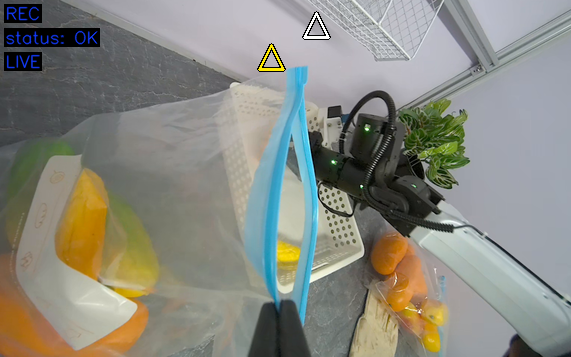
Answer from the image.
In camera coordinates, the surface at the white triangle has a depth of 53.8 cm.
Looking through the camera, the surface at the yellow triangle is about 58.9 cm away.
